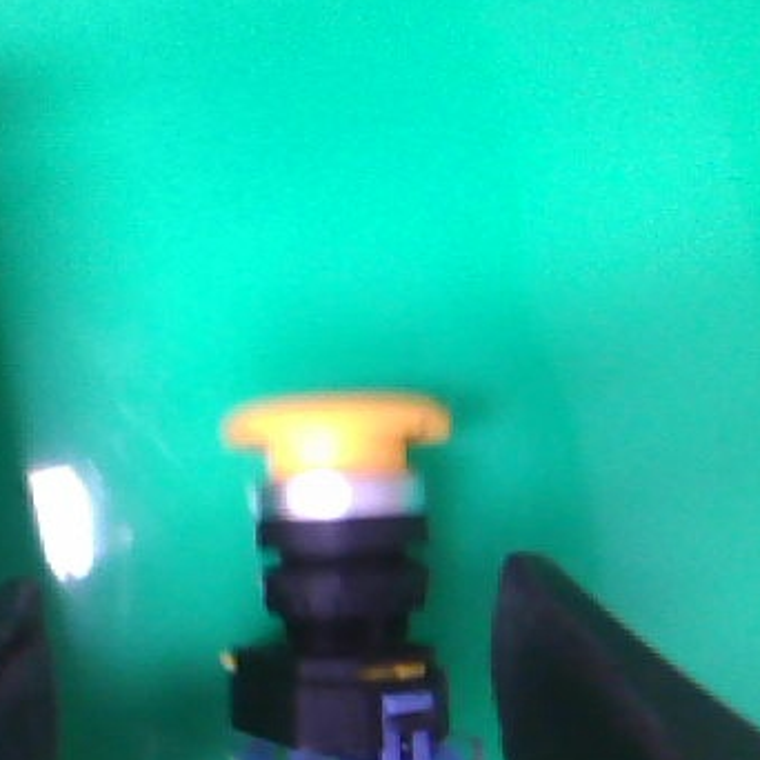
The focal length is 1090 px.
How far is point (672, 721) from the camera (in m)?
0.081
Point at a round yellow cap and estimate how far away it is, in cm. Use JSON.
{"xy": [350, 430], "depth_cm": 16.0}
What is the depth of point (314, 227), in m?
0.208
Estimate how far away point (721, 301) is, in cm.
21.2
